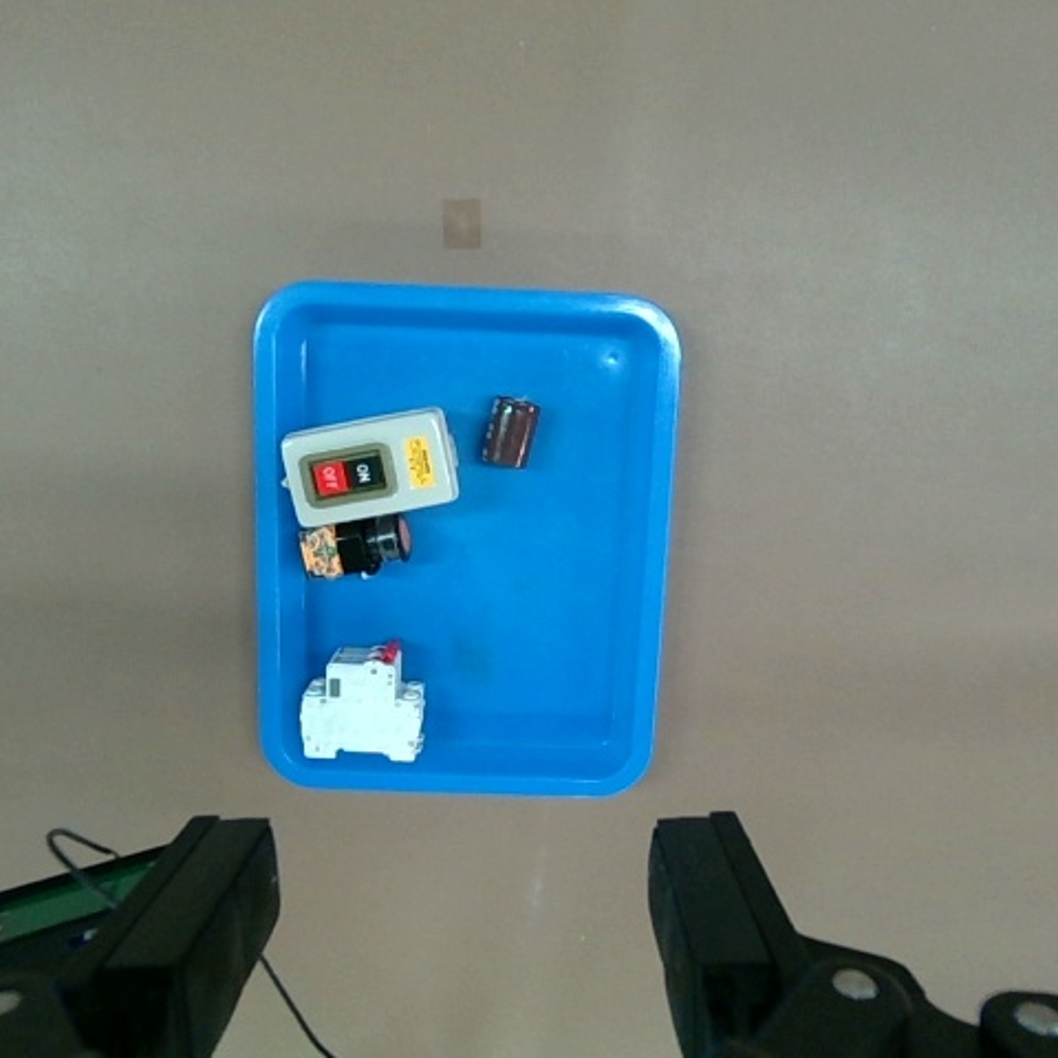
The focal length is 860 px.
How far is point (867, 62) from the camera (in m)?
0.523
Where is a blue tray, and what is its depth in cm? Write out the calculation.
Position in the image: (523, 607)
Edge pixels: (450, 792), (469, 290)
Apparent span = sqrt((469 - 450)^2 + (792 - 290)^2) = 502 px
True span: about 33.1 cm
Distance from the camera = focal length * true span / apparent span = 860 * 33.1 / 502 = 56.7 cm
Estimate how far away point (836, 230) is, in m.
0.542
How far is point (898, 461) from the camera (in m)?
0.571
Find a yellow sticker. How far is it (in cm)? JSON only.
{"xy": [415, 446], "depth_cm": 51.3}
